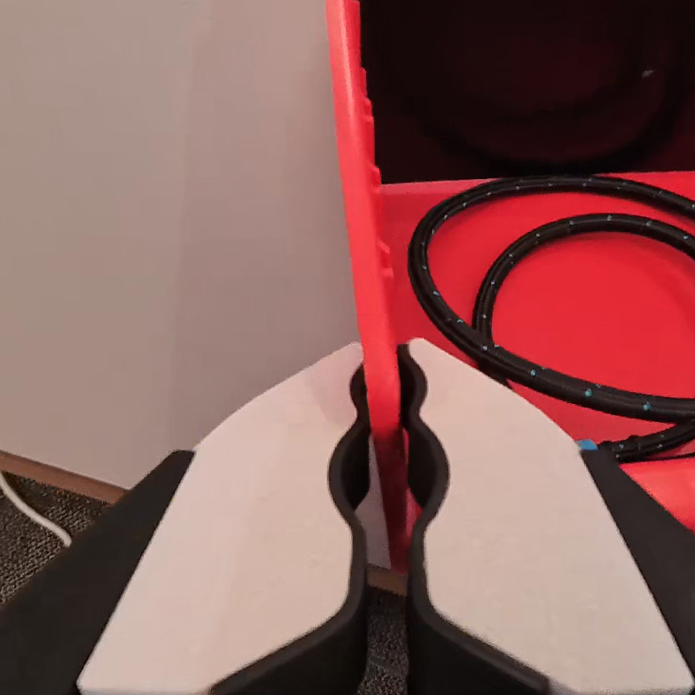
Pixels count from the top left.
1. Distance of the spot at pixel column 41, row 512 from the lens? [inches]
About 34.7in
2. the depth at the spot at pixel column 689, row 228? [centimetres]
About 23.7cm
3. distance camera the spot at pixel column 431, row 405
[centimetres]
About 10.3cm
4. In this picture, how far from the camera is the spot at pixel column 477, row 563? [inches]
About 2.9in
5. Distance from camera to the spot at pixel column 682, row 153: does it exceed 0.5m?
No
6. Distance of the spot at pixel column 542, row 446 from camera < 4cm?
No
